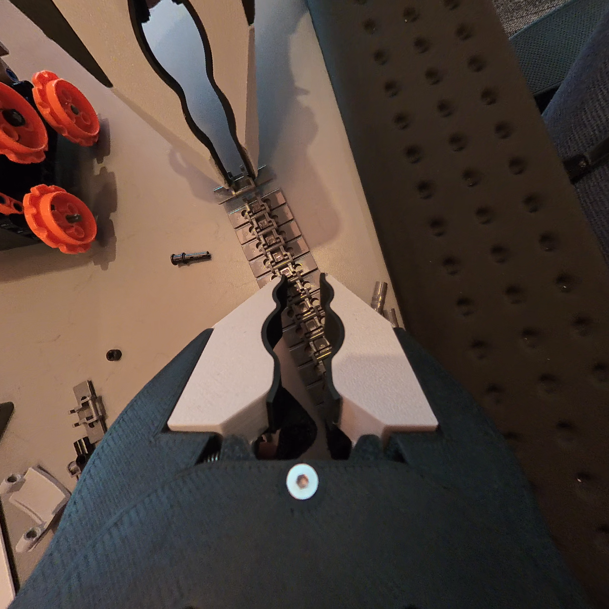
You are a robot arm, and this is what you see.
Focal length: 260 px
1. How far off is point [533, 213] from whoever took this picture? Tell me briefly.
About 129 mm from the camera.
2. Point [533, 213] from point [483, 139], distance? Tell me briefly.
Roughly 47 mm.
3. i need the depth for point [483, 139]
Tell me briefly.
137 mm or so.
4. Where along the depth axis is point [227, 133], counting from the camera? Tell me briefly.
It's 179 mm away.
